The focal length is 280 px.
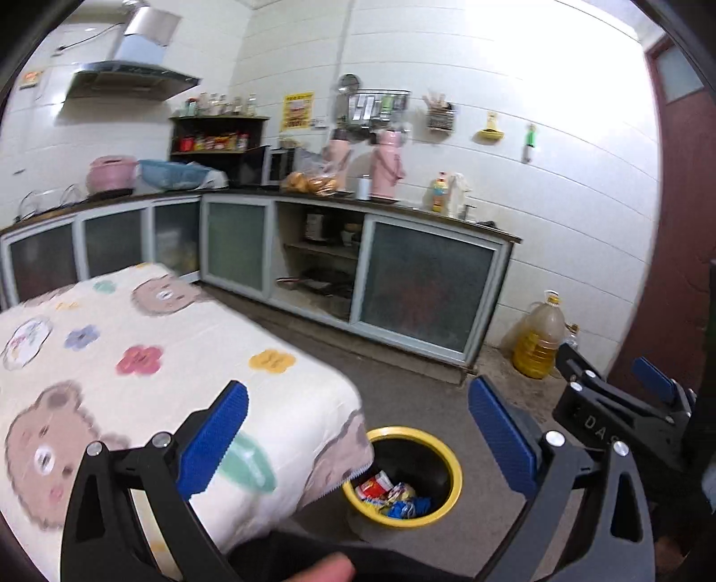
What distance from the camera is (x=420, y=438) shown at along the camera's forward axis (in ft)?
1.975

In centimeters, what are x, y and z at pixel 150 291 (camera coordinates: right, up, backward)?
(-48.5, 3.4, -51.4)

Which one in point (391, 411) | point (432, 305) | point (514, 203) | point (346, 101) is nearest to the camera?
point (391, 411)

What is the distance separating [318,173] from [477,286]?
35.60 inches

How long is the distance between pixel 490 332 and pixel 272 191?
155.6 cm

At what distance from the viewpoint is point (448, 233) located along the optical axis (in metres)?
1.048

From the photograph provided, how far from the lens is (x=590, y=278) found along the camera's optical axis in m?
1.259

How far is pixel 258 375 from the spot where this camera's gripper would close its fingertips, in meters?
0.263

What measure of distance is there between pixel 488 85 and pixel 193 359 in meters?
1.922

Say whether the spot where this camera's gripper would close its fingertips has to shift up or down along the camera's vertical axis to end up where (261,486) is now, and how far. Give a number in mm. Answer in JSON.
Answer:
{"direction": "down", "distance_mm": 146}

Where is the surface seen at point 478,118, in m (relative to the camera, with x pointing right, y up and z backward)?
(0.720, 1.111, -1.246)

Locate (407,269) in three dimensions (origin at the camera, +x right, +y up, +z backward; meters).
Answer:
(0.219, 0.160, -1.189)

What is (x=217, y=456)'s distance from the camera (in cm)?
7.7

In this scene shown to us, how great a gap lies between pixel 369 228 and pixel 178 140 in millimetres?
1815

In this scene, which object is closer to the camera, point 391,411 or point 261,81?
point 391,411

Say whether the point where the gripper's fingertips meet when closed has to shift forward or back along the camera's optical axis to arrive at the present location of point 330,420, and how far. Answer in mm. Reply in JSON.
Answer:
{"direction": "forward", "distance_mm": 208}

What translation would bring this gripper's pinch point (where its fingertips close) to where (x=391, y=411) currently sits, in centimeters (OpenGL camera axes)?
(14.0, -39.0, -91.7)

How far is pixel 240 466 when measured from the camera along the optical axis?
218mm

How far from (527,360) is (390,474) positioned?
1.158 metres

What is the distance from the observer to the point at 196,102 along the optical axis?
1.485 metres

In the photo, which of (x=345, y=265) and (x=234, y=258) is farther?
(x=345, y=265)

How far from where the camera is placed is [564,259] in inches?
51.45

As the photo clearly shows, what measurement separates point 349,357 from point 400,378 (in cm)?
27.6

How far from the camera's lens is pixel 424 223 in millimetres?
1076

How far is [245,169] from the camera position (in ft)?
5.057

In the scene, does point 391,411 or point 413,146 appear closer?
point 391,411

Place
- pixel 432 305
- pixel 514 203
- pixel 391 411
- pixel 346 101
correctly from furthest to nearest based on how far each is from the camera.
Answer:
pixel 346 101 > pixel 514 203 > pixel 432 305 > pixel 391 411
